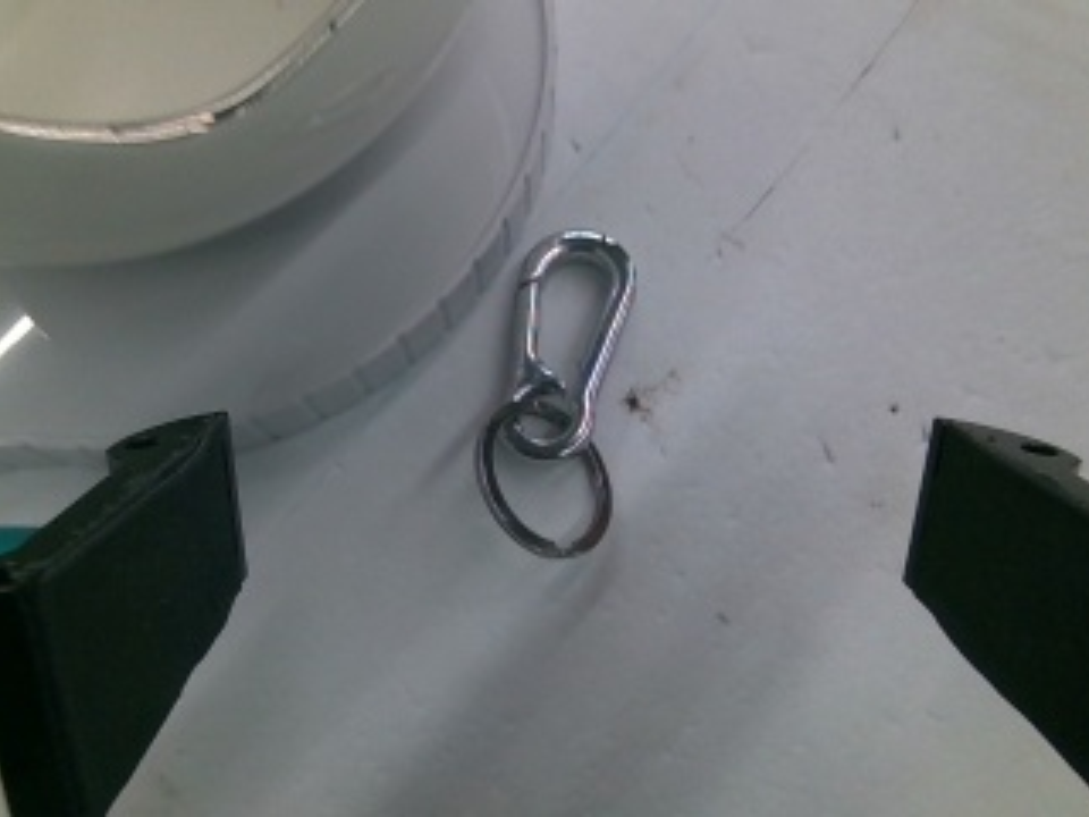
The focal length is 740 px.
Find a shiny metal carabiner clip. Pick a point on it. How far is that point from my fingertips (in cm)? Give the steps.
Where the fingertips would meet: at (563, 457), depth ≈ 11.4 cm
Shiny metal carabiner clip: at (576, 246), depth ≈ 15.2 cm
Forward = object depth - fingertip depth = 15.2 - 11.4 = 3.8 cm
Right of the fingertips ≈ 0.6 cm
Down from the fingertips ≈ -4.1 cm
Total distance = sqrt(forward^2 + right^2 + down^2) = sqrt(3.8^2 + 0.6^2 + (-4.1)^2) = 5.6 cm
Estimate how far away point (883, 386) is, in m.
0.146
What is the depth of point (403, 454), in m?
0.141
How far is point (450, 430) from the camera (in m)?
0.142
